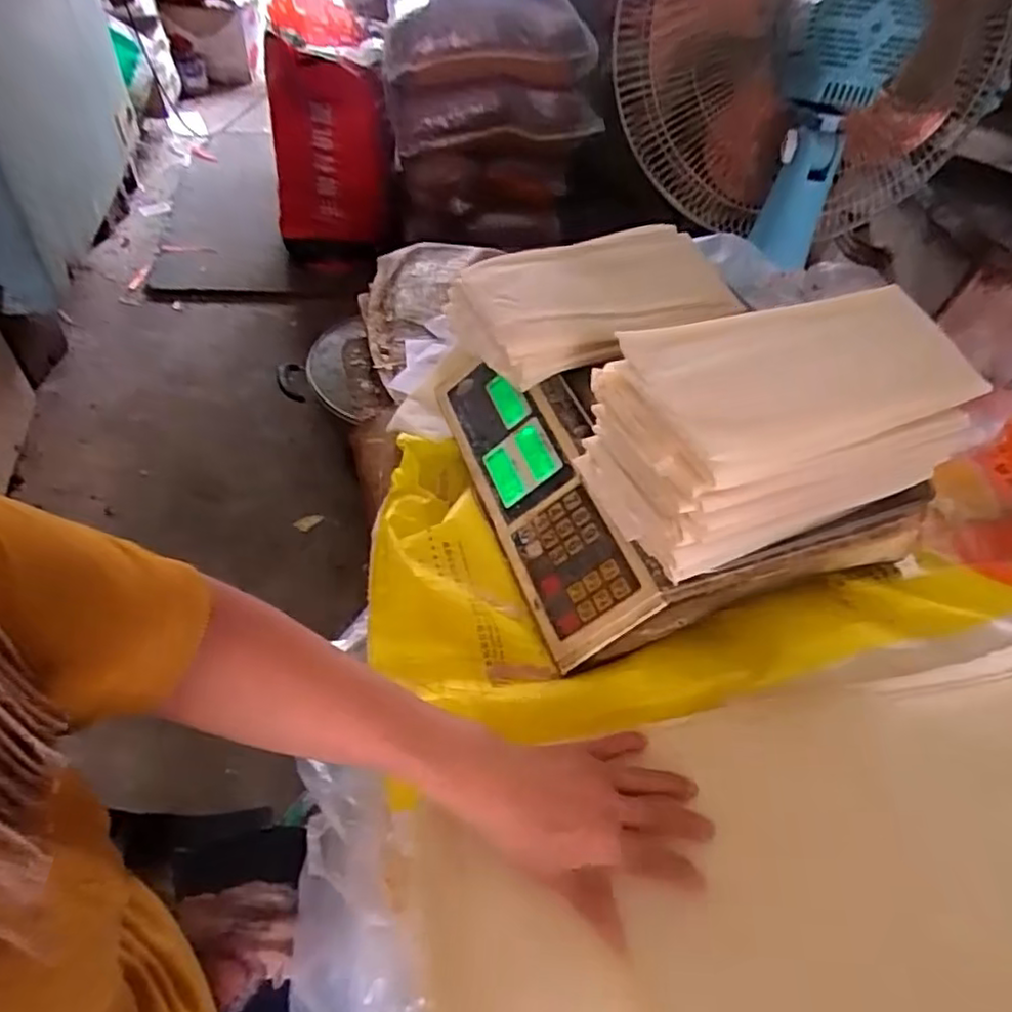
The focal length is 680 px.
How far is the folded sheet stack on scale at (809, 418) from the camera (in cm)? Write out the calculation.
Edges: (586, 486), (946, 334)
Real size ≈ 27.7 cm
Apparent size = √((946 - 586)² + (486 - 334)²) = 391 px
Distance from the camera = focal length · real size / apparent size = 680 · 27.7 / 391 = 48.2 cm
